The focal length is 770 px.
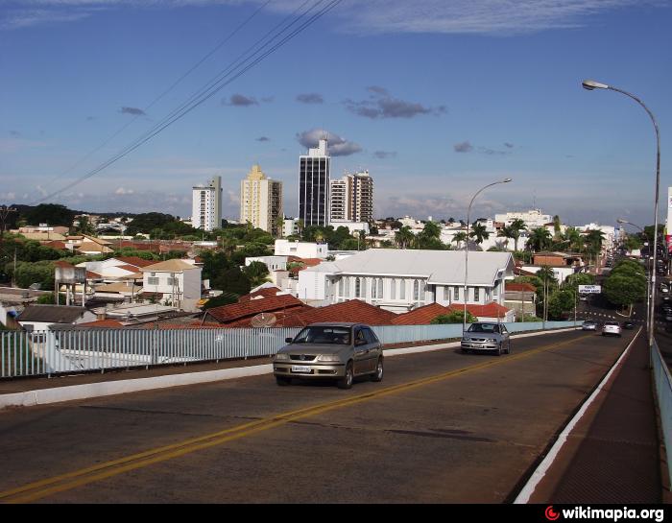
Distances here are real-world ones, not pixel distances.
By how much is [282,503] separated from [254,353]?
16.5 m

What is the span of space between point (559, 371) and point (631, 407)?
884cm

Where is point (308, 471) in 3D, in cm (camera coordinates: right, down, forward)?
(-32, 248, 910)

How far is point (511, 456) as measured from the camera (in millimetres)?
10812

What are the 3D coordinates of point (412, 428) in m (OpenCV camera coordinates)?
(1.25, 2.75, 12.69)

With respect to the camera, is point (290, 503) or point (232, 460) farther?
point (232, 460)

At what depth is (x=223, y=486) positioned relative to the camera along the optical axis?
26.8 ft

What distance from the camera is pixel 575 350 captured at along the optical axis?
3953 centimetres

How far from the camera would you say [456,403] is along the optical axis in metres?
16.2

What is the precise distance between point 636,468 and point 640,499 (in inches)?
78.9

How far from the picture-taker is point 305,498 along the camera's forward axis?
25.6 feet

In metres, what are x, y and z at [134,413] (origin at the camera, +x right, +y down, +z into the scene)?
(-3.45, 2.60, 13.23)

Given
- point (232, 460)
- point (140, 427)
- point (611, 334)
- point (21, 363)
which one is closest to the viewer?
point (232, 460)

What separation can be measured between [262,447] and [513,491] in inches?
136

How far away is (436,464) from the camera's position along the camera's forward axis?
991 cm

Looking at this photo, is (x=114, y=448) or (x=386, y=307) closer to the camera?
(x=114, y=448)

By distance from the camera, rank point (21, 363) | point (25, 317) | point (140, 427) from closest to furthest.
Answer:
point (140, 427)
point (21, 363)
point (25, 317)

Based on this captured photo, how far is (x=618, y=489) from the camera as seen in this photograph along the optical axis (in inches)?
345

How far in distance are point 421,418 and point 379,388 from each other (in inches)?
185

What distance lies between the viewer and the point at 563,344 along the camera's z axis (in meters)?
44.9

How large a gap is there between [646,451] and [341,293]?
2658 inches

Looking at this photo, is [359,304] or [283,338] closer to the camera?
[283,338]

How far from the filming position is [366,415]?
13.9 meters
